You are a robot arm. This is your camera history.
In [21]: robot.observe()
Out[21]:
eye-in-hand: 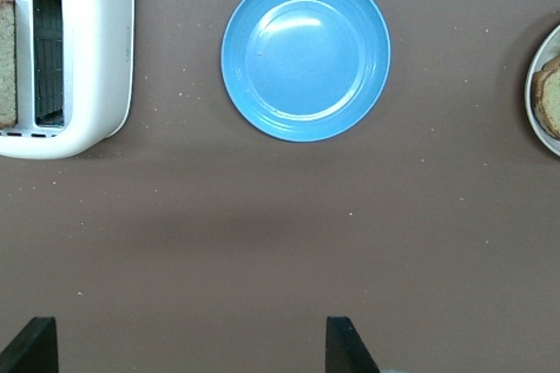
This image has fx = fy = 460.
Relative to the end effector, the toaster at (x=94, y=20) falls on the left.
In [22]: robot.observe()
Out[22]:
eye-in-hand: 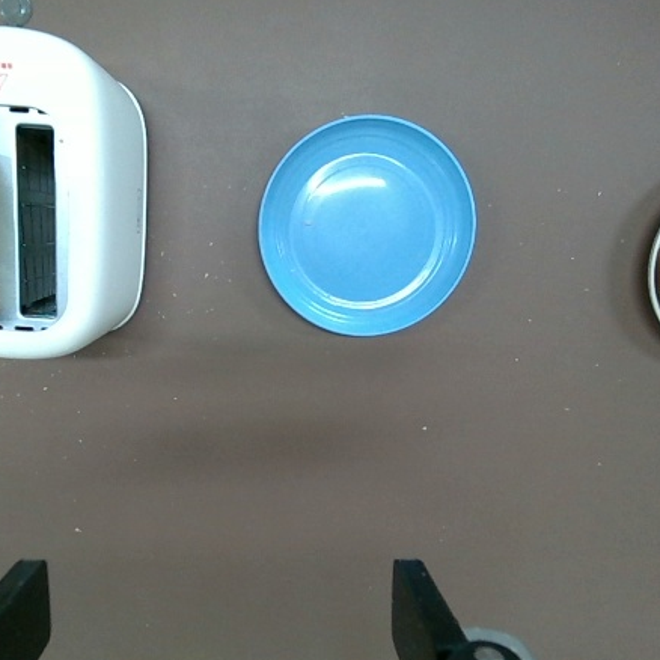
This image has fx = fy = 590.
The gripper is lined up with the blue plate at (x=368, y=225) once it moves 11.1 cm right and 14.6 cm up.
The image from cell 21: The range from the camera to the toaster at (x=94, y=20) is 39.7 cm.
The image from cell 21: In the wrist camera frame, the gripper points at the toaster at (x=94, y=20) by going up.
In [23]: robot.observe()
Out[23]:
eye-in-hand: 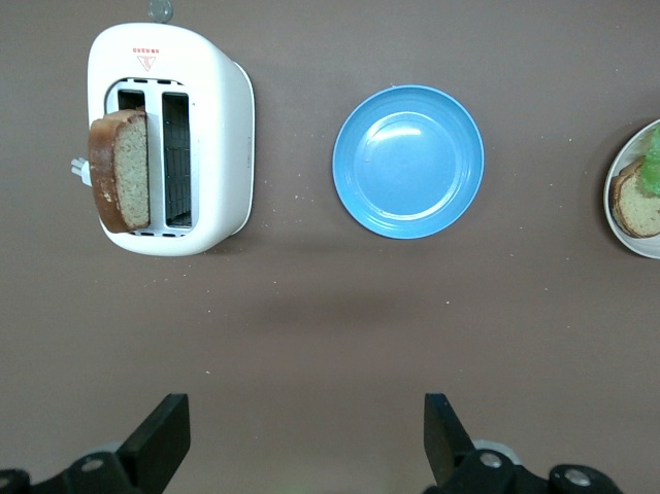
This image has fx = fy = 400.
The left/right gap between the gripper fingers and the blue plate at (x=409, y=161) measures 11.2 cm right.
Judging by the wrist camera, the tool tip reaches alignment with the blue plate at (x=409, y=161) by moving up.
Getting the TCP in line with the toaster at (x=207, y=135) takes 11.0 cm left and 15.4 cm up.
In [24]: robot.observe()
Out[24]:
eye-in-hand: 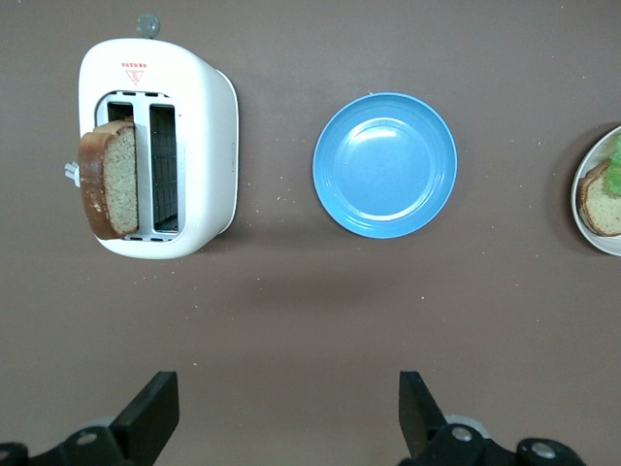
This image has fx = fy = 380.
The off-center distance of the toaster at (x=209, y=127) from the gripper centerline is 9.7 cm left.
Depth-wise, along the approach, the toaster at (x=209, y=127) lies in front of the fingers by 23.4 cm.
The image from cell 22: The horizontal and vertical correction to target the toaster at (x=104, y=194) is 9.7 cm left and 14.9 cm up.
